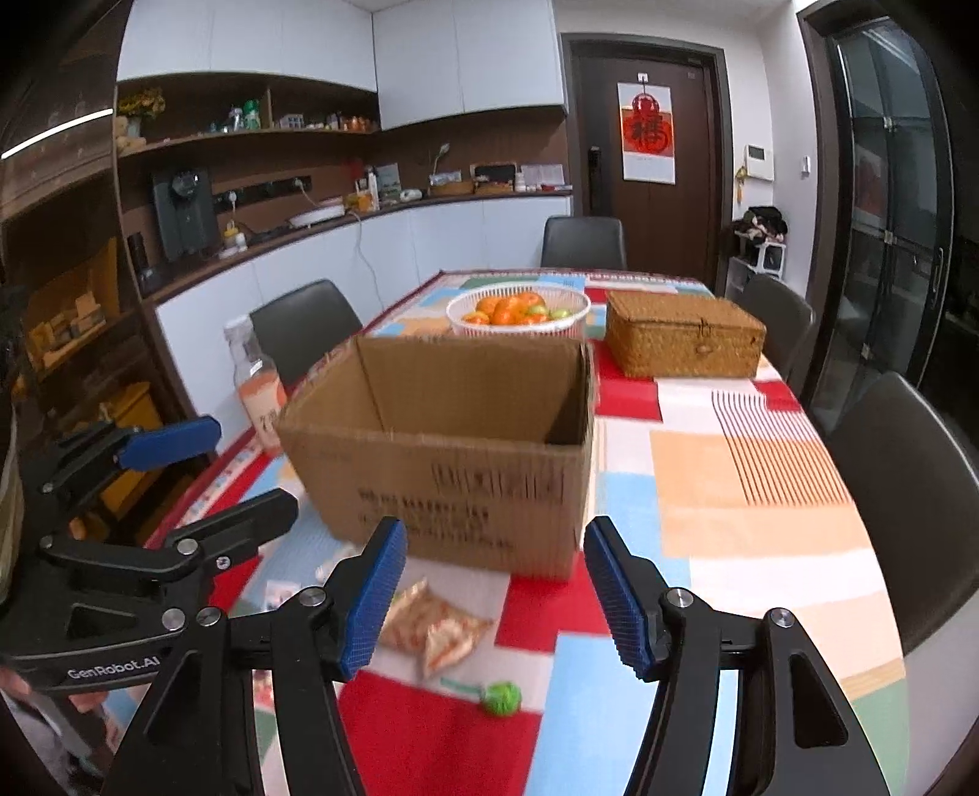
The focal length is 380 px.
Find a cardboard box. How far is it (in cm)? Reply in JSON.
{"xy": [409, 457], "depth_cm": 23.1}
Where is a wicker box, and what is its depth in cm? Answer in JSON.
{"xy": [654, 332], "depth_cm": 50.5}
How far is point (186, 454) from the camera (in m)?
0.139
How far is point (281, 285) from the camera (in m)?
1.101
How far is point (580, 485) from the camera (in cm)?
21.7
